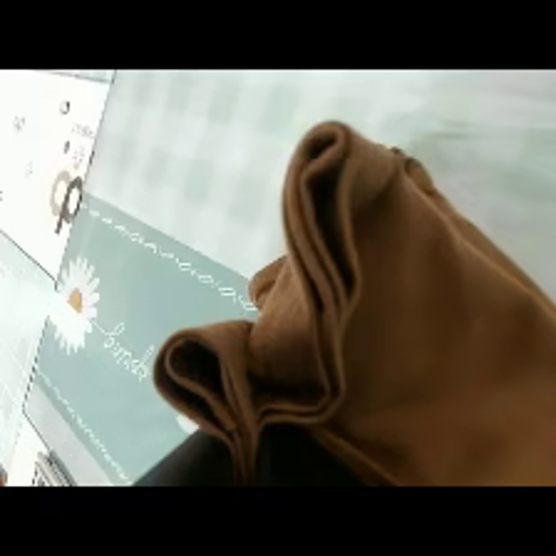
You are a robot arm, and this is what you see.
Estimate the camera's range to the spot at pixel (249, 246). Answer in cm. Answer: 49cm
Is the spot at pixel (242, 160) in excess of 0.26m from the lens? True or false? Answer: True
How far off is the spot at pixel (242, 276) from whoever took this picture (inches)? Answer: 20in
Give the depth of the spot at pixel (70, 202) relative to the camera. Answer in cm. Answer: 78cm
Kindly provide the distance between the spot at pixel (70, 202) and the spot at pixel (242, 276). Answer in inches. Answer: 15in
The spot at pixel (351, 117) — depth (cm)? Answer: 43cm
